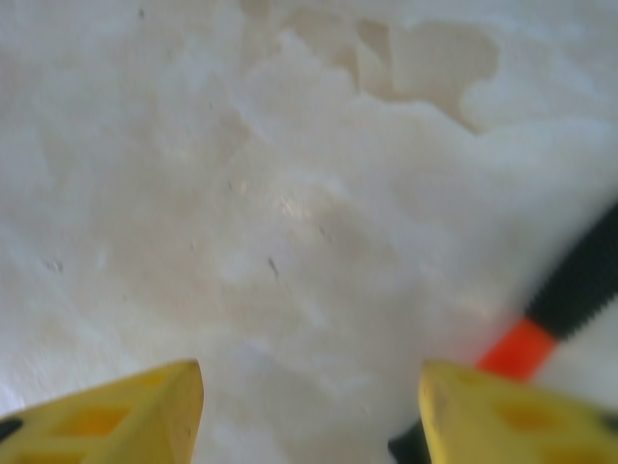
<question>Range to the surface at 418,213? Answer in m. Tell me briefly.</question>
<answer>Approximately 0.104 m.</answer>
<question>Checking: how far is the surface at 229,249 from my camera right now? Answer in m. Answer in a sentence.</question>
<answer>It's roughly 0.112 m from the lens.</answer>
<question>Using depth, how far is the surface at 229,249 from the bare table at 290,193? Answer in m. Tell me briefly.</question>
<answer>Around 0.024 m.</answer>
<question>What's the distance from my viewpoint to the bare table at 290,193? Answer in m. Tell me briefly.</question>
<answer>Around 0.109 m.</answer>
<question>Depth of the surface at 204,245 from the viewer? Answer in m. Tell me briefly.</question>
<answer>Depth: 0.113 m.</answer>
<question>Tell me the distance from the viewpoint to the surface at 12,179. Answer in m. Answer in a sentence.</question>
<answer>The depth is 0.123 m.</answer>
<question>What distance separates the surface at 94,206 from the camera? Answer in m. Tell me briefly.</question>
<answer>Approximately 0.119 m.</answer>
